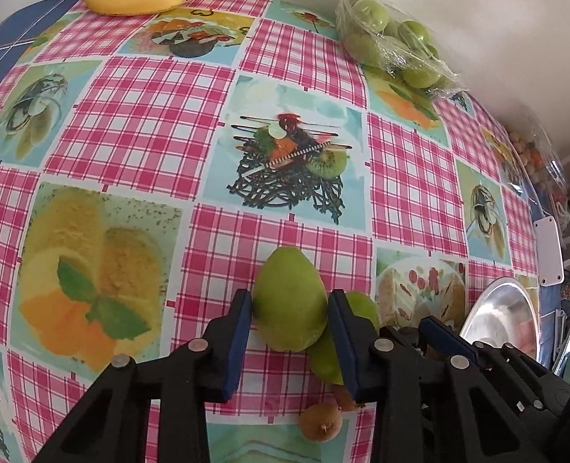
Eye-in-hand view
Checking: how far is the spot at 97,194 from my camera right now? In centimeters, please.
13.3 cm
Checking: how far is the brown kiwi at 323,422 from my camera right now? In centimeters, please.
11.6 cm
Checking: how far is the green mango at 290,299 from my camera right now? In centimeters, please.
11.8 cm
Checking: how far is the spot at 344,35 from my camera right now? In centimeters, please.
22.9 cm
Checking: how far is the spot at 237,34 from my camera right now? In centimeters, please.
20.7 cm
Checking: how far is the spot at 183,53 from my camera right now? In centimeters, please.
18.0 cm
